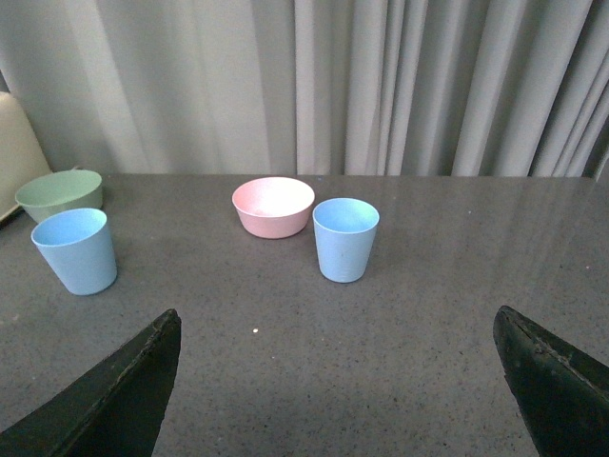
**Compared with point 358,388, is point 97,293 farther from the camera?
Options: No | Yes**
Yes

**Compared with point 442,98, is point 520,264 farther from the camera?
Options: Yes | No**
No

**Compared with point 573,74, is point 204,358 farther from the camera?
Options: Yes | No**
No

